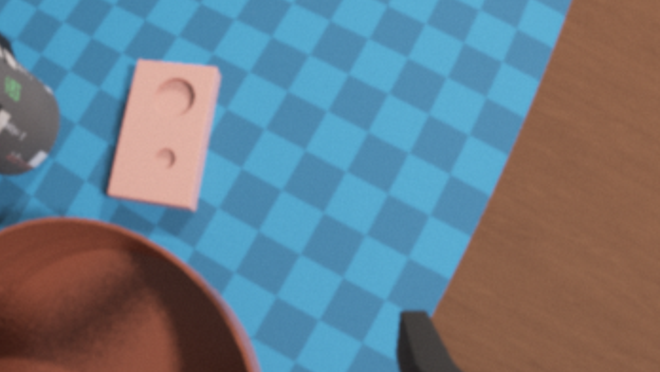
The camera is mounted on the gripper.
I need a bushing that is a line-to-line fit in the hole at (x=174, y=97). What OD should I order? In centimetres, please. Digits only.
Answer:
2.0
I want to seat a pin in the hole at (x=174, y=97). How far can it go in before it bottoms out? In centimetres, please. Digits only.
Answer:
0.4
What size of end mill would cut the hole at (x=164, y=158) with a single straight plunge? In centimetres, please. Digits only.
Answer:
1.0
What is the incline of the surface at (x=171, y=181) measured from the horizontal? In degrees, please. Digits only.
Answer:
0
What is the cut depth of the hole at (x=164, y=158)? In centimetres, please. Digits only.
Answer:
0.3
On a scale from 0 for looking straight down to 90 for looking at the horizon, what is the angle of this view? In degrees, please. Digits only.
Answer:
12
